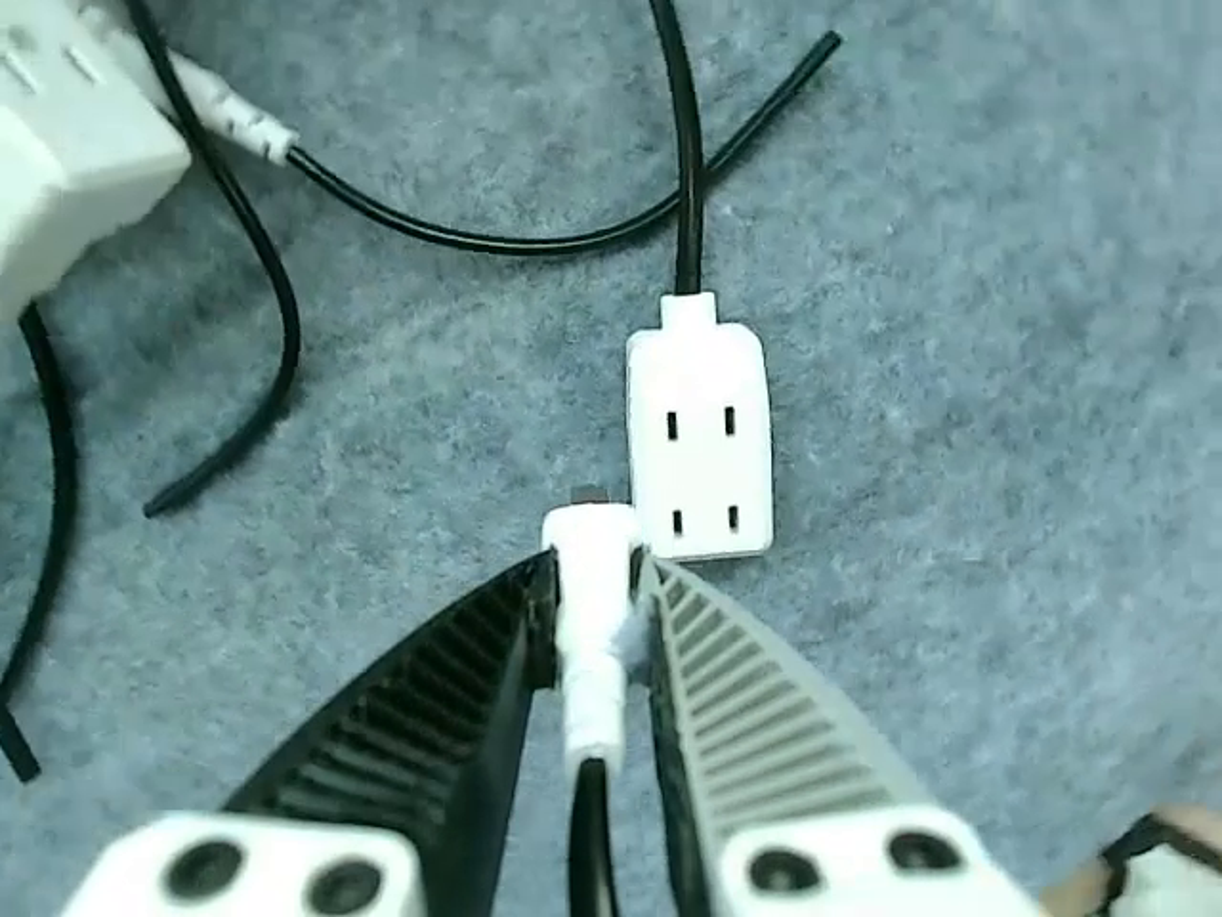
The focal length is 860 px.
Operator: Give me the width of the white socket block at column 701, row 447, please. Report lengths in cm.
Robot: 3.0
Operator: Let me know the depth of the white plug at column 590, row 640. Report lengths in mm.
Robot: 126
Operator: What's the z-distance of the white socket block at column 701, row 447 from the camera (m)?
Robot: 0.184
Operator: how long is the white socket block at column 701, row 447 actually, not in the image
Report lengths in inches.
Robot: 2.2
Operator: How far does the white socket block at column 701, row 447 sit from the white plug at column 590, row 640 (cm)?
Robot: 6.8
